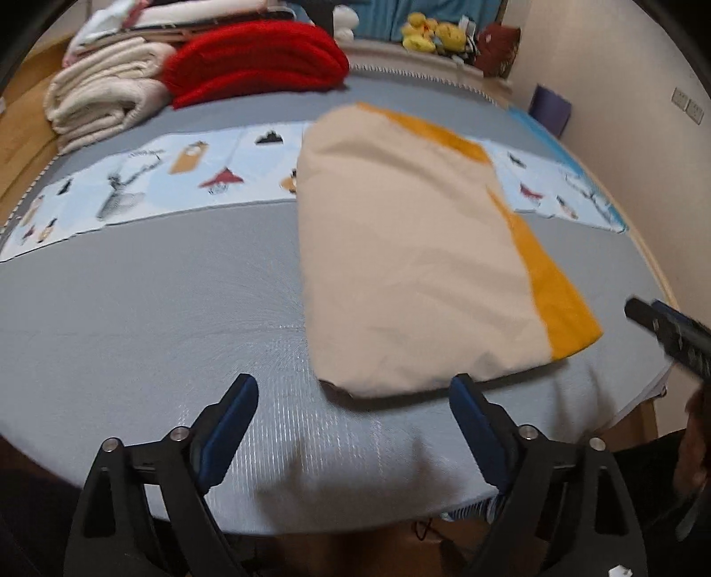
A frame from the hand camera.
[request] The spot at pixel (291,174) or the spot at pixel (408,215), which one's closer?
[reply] The spot at pixel (408,215).
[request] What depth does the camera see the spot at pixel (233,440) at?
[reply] Approximately 3.2 in.
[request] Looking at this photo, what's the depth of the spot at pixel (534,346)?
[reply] Approximately 8.4 in.
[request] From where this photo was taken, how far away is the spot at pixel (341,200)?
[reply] Approximately 9.8 in.
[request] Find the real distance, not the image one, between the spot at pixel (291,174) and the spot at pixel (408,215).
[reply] Approximately 9.2 in.
